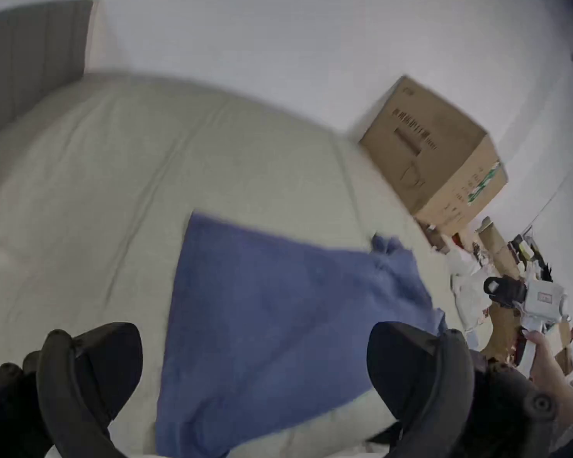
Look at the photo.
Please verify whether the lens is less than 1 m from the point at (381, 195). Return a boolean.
true
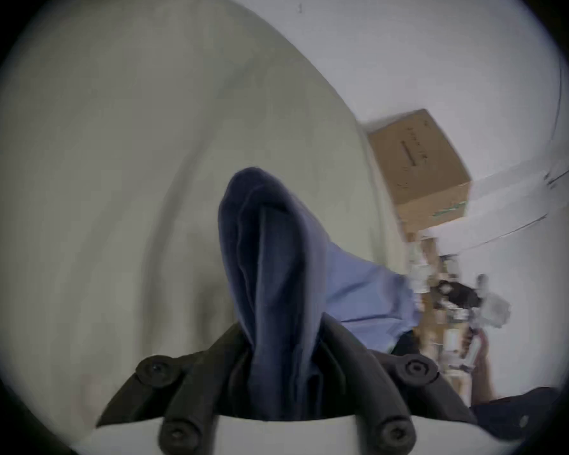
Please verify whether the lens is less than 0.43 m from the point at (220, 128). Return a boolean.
true
